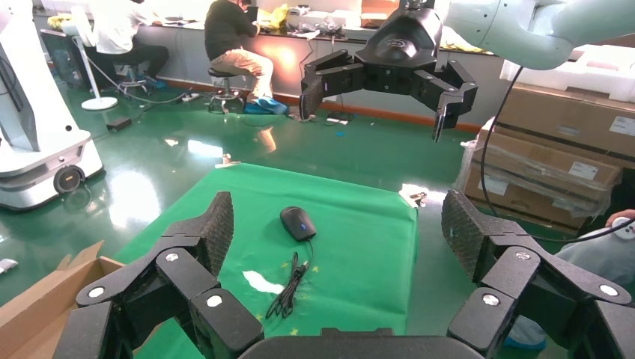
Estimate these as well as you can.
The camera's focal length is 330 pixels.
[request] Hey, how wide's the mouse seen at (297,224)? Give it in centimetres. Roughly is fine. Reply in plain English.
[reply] The real width of the mouse seen at (297,224) is roughly 6 centimetres.
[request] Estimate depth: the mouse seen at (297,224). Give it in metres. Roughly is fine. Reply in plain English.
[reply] The depth of the mouse seen at (297,224) is 0.74 metres.
